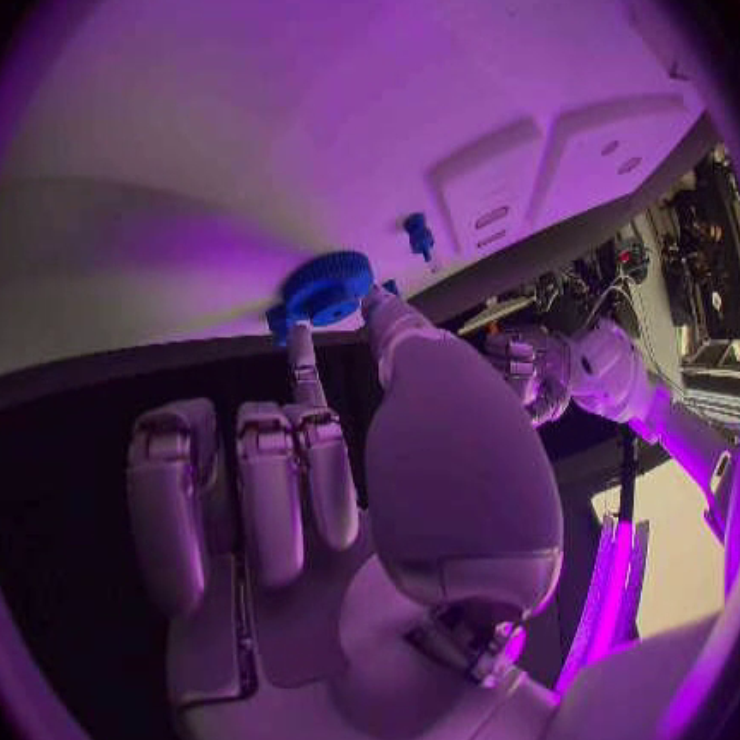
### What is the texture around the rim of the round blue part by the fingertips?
Its rim is ridged with many small, evenly spaced teeth.

### Report the depth value at the point at (324, 288). Answer in mm. Leave out the unit.
131

### Based on this photo, what's the distance between the spot at (274, 269) and the point at (324, 288)? Answer in mm. Leave out the unit.
31

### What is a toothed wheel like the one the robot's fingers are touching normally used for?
It is normally used to pass turning motion to another part of a machine by meshing teeth.

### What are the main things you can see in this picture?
Robot hands, blue plastic parts, a pale table, trays, cables and equipment.

